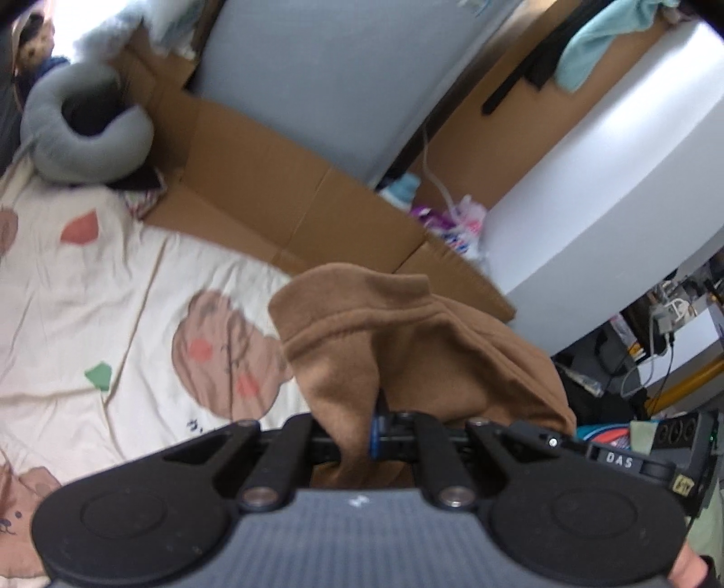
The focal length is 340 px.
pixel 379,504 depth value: 62mm
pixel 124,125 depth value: 404mm
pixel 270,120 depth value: 525mm
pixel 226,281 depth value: 534mm
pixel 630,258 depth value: 482mm
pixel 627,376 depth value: 781mm
